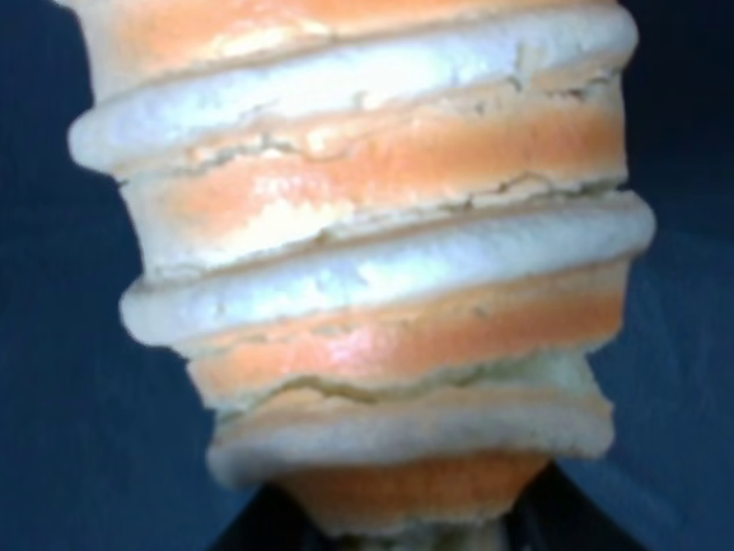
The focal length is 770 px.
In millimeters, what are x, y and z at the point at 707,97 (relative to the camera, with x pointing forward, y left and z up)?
(247, -108, 56)

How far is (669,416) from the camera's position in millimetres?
245

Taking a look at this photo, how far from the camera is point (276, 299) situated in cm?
7.7

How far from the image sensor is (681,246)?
0.246m

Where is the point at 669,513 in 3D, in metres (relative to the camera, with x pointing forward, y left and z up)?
(0.245, -0.094, -0.074)

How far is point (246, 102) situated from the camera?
7.6cm

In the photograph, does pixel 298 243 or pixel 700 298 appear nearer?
pixel 298 243

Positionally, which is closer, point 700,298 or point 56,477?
point 700,298

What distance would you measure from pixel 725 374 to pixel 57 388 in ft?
0.776

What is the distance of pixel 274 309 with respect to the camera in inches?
3.04

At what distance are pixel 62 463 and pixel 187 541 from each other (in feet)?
0.193

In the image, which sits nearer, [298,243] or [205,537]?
[298,243]

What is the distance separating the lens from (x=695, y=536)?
0.794 feet

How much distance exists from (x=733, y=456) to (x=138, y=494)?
20.4cm

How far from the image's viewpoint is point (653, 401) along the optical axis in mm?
247

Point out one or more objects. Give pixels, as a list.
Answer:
- roll (369, 246)

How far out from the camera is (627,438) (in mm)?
248

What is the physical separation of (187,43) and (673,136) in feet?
0.677
